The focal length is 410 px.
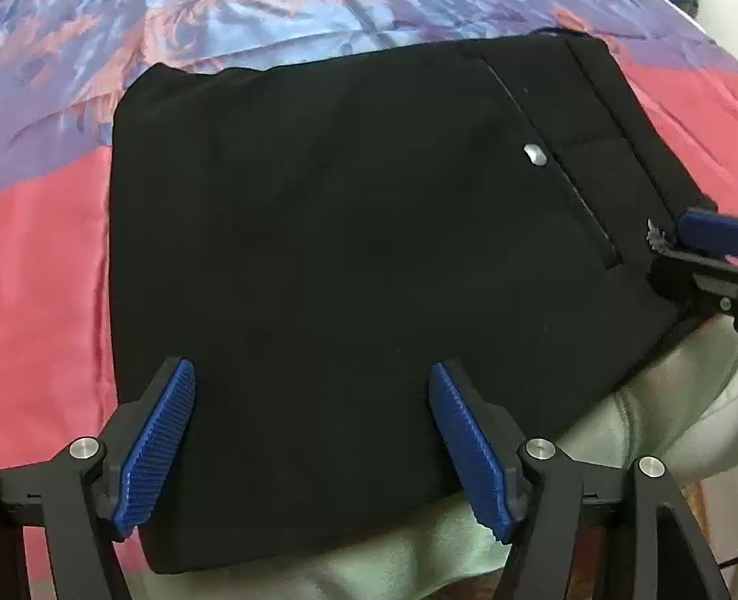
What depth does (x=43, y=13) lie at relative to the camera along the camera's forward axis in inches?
12.48

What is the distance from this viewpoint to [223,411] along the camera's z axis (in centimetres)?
11.9

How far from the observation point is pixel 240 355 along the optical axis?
0.417 feet

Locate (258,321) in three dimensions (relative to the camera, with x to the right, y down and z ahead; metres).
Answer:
(-0.036, 0.007, 0.133)

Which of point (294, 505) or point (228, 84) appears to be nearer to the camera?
point (294, 505)

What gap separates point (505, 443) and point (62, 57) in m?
0.456

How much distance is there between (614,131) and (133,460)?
0.789 feet

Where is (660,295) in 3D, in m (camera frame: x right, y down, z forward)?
(0.126, 0.002, 0.145)

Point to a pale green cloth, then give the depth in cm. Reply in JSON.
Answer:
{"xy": [381, 571], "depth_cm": 12.6}

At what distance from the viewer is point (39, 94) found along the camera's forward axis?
0.242 m

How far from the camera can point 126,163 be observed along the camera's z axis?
16.4 centimetres

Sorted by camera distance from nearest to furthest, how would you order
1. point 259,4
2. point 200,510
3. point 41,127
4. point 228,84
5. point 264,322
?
point 200,510 < point 264,322 < point 228,84 < point 41,127 < point 259,4

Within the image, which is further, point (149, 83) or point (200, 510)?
point (149, 83)

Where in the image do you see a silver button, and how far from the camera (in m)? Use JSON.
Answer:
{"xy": [533, 156], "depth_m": 0.166}

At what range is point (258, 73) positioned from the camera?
186 mm

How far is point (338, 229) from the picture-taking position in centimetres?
14.8

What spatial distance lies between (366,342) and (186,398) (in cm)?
5.8

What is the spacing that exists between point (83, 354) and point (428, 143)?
179mm

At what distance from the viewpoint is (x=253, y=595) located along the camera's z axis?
11.8 cm
